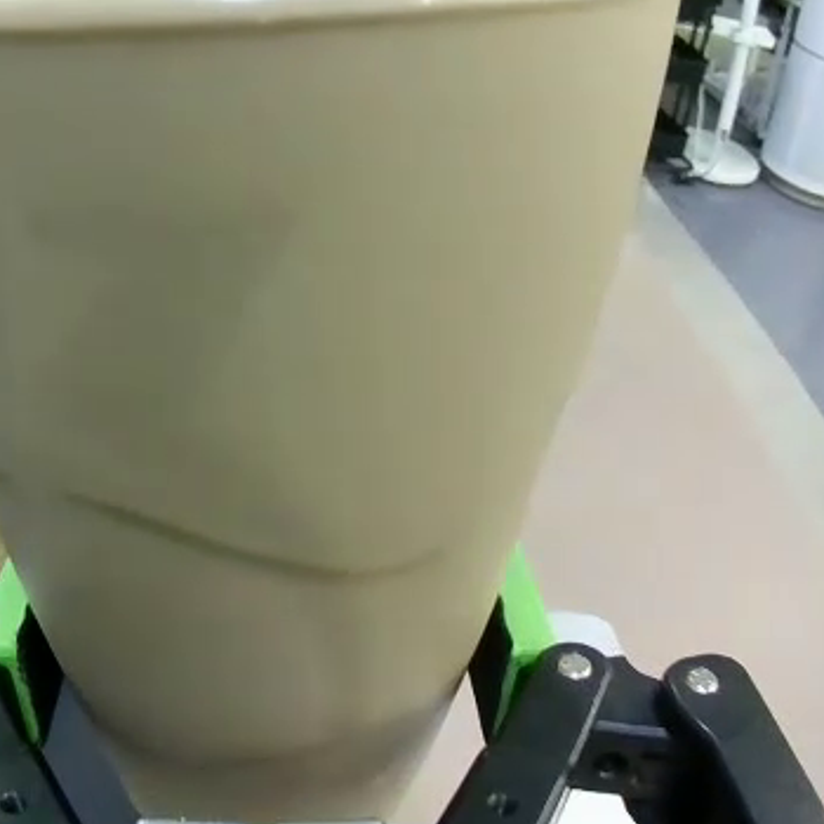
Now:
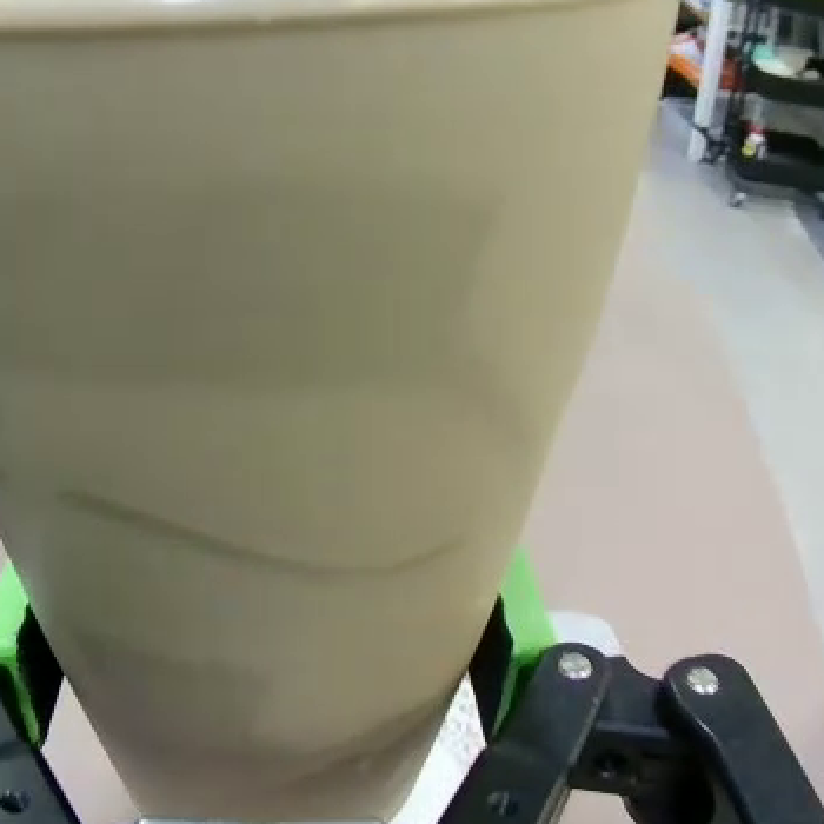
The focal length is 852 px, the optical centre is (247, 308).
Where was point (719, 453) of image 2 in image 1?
[785, 511]
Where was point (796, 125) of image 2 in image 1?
hidden
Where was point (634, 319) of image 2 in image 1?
[693, 404]
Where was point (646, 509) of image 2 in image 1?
[755, 567]
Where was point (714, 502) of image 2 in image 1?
[793, 551]
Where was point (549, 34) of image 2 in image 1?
on the gripper
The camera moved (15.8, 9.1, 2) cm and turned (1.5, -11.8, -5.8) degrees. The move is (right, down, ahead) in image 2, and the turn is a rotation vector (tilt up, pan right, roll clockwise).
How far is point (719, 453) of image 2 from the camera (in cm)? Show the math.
Same point in image 1: (785, 511)
Lens distortion: too large to triangulate
Estimated depth ≈ 28.5 cm
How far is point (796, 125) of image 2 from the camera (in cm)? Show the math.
Same point in image 1: hidden, so can't triangulate
Estimated depth ≈ 226.8 cm
